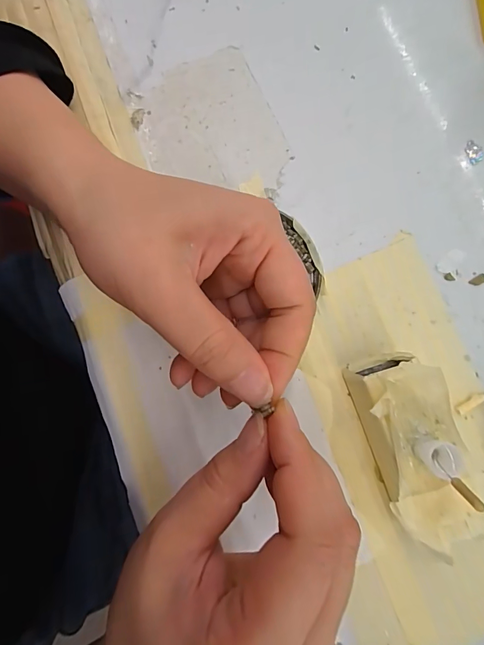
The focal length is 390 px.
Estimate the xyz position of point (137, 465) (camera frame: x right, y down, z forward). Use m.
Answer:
(-0.057, 0.072, 0.222)

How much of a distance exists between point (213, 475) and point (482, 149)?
9.88 inches

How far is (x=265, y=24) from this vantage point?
23.8 centimetres

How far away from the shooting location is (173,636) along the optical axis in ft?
0.455

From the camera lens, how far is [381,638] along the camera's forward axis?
0.226 meters

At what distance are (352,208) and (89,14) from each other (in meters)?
0.221

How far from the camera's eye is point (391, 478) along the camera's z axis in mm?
199

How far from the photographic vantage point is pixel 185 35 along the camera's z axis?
234mm

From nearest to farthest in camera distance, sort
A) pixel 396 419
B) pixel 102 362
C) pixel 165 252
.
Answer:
pixel 165 252
pixel 396 419
pixel 102 362

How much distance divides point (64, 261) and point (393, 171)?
0.685 ft

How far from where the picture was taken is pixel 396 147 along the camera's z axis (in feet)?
0.784

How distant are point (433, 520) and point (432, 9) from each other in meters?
0.310

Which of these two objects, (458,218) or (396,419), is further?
(458,218)

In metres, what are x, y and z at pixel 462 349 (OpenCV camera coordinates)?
(0.124, 0.011, 0.236)

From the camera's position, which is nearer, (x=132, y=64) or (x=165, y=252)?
(x=165, y=252)

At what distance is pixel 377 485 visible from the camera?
22.9 centimetres

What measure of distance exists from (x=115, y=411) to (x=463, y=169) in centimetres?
25.6

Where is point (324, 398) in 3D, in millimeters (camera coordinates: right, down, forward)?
(44, 38, 228)

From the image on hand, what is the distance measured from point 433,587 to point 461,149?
0.806ft

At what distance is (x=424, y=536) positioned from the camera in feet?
0.636

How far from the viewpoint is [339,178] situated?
9.25 inches

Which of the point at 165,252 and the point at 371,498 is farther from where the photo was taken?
the point at 371,498

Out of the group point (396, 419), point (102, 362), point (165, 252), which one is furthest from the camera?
point (102, 362)
